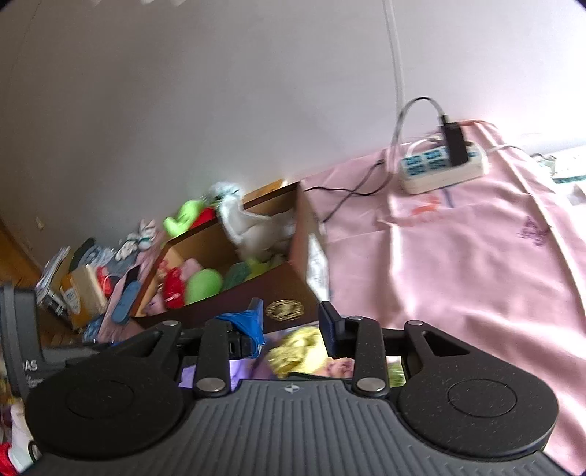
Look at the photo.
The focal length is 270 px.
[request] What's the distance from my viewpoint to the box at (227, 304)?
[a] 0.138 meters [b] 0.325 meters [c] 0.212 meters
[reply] b
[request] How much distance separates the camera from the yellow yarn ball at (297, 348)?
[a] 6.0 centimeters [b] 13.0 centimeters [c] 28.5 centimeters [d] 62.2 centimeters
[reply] c
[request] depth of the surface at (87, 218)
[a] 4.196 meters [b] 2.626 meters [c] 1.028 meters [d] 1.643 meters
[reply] c
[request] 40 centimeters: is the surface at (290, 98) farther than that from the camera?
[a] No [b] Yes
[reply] b
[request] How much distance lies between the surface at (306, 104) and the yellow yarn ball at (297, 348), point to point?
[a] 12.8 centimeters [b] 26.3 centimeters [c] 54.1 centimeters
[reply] c
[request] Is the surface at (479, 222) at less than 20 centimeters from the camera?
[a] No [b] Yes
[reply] a
